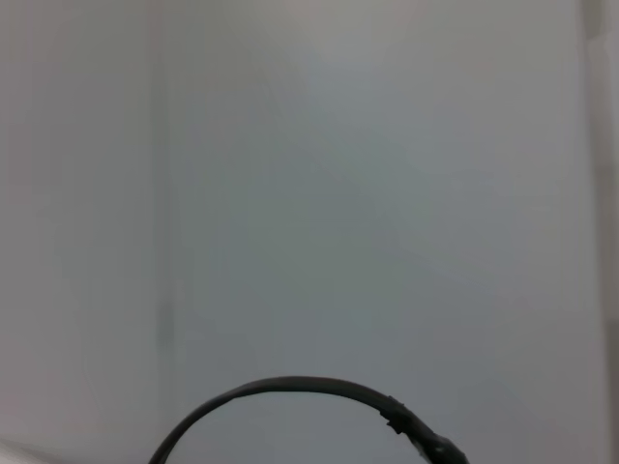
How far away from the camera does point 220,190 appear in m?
0.524

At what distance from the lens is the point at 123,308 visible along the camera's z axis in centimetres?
58.3

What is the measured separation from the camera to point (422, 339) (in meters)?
0.423

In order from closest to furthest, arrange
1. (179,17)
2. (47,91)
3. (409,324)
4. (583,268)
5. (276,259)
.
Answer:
1. (583,268)
2. (409,324)
3. (276,259)
4. (179,17)
5. (47,91)

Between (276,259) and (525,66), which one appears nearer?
(525,66)

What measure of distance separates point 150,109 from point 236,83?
105mm

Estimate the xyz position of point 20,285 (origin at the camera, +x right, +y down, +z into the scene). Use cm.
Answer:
(-33.1, 5.9, 66.4)

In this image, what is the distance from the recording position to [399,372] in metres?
0.431

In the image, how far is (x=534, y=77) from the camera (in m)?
0.391

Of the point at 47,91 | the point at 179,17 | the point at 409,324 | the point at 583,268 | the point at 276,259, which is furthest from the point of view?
the point at 47,91

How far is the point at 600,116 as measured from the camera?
1.220ft

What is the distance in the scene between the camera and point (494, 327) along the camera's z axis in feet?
1.302

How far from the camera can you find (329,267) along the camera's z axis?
1.522ft

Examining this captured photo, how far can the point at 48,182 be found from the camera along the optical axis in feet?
2.112

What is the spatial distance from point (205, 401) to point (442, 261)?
0.836ft

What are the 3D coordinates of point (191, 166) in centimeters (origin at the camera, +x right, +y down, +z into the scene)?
(-11.4, -6.2, 54.1)

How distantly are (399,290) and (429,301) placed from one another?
0.94 inches

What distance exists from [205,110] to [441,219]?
9.68 inches

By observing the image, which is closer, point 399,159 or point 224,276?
point 399,159

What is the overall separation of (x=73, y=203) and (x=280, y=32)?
0.294 meters

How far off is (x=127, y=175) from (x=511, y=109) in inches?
14.58

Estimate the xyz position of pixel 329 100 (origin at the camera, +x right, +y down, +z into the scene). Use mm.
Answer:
(11, -107, 470)

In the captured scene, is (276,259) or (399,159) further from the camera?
(276,259)
